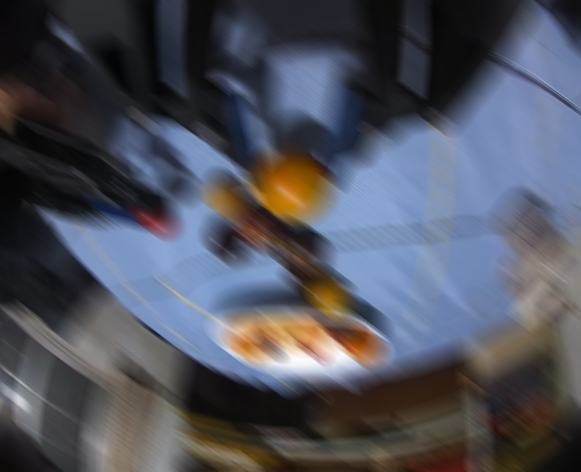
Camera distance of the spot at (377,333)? The camera is 25.4 centimeters from the spot at (377,333).
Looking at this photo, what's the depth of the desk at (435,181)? I'd estimate 15.8 centimeters.
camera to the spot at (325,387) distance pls It's roughly 104.9 centimeters from the lens.
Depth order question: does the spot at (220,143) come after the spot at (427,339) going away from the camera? no
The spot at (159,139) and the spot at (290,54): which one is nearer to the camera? Should be the spot at (290,54).
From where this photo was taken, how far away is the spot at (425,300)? Its depth is about 26.5 centimeters.
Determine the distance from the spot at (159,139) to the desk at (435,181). It comes to 23.2 centimeters.
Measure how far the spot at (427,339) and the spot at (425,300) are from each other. 17.4 centimeters or so.
